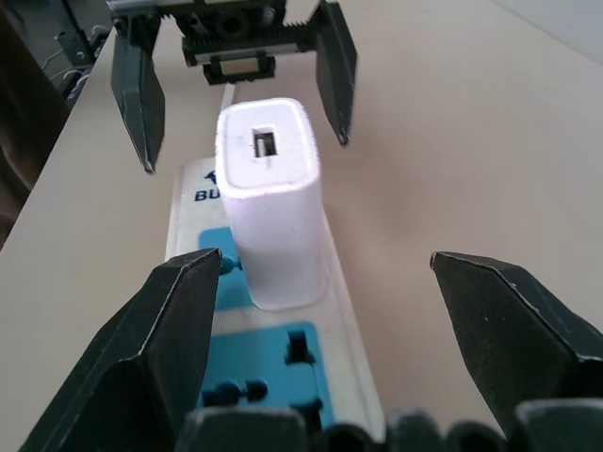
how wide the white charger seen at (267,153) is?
0.9 inches.
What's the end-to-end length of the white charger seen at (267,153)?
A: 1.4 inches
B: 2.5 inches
B: 2.5 inches
